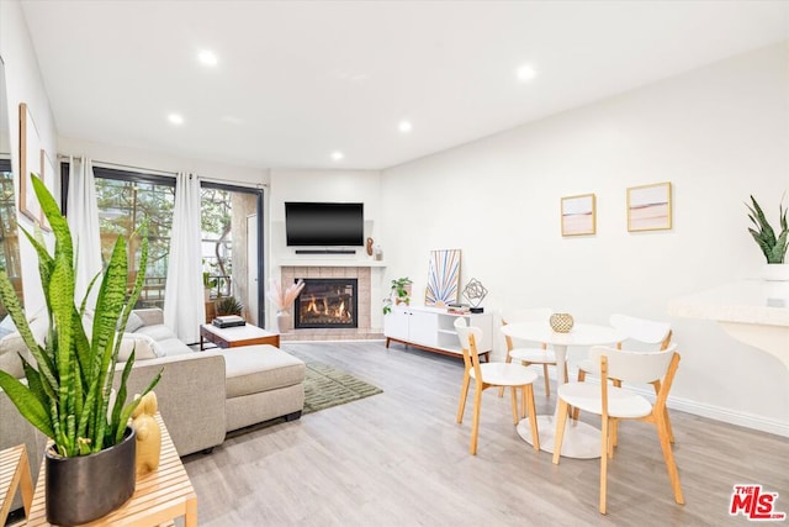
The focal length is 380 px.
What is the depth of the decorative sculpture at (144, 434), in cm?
112.1
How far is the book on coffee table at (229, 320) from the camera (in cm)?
414.8
